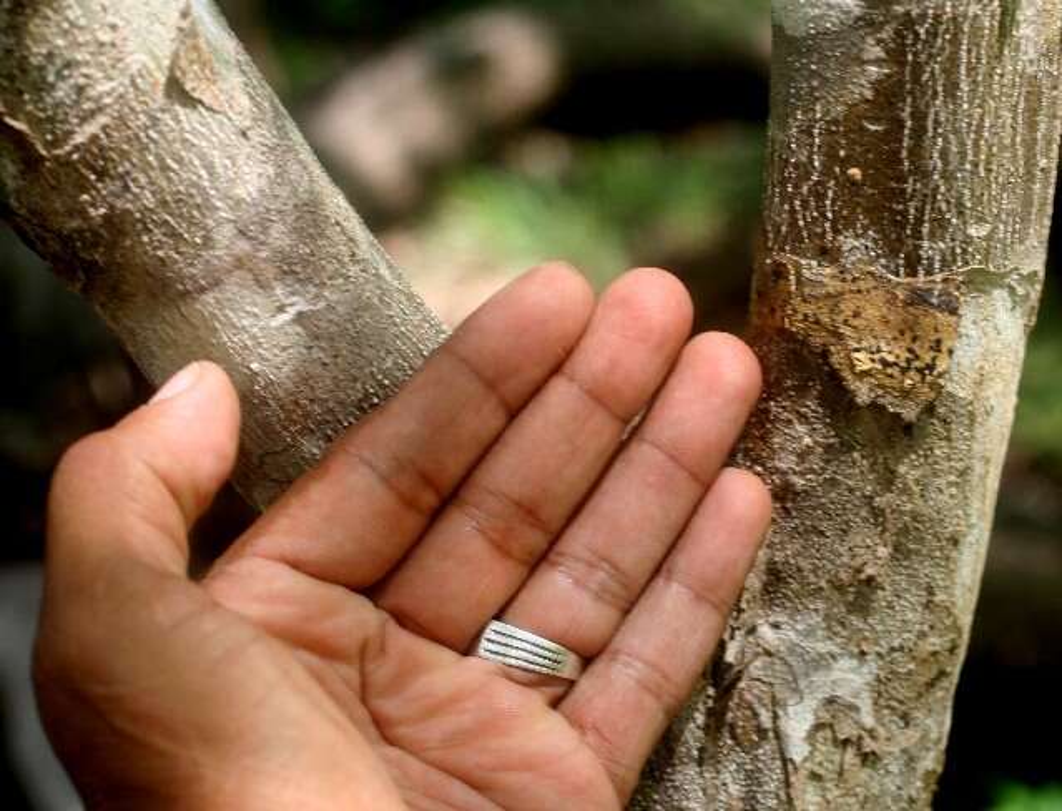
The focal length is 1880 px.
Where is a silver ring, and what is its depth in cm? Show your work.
Pixel: (527, 652)
Opposite edges: (479, 635), (582, 668)
Apparent size = √((582 - 479)² + (668 - 635)²) = 108 px
True size ≈ 2.0 cm
Depth = focal length · true size / apparent size = 1880 · 2.0 / 108 = 34.8 cm
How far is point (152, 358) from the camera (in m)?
0.325
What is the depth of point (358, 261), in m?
0.328
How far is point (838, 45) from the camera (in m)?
0.307
